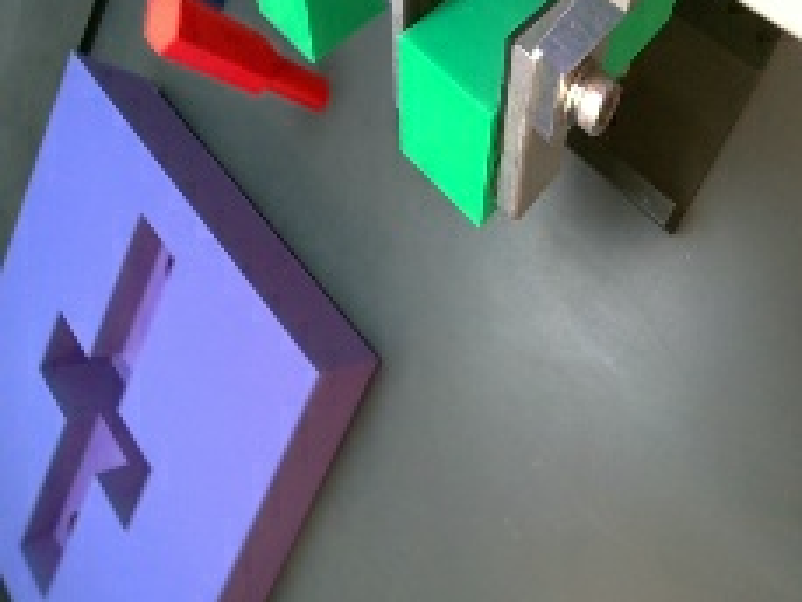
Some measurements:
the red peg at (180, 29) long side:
9.9 centimetres
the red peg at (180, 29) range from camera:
22.0 centimetres
